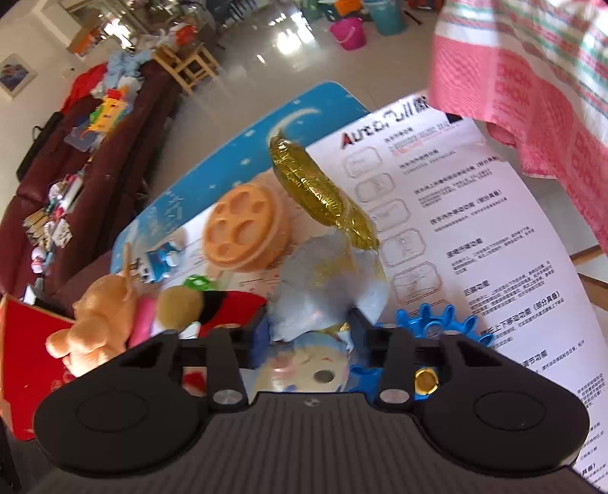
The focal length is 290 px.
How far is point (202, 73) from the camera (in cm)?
217.2
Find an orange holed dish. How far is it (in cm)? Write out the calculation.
Location: (247, 228)
Edge pixels: (227, 270), (270, 189)
Size in the image = sqrt((270 - 227)^2 + (270 - 189)^2) = 92 px
Physical size ≈ 9.5 cm
Depth = focal length * physical size / size in the image = 290 * 9.5 / 92 = 29.9 cm
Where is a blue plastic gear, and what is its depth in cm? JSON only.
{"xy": [429, 326], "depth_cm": 20.5}
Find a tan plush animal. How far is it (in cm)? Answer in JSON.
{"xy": [104, 312], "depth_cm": 30.9}
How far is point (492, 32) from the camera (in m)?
0.138
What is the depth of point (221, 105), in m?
1.732
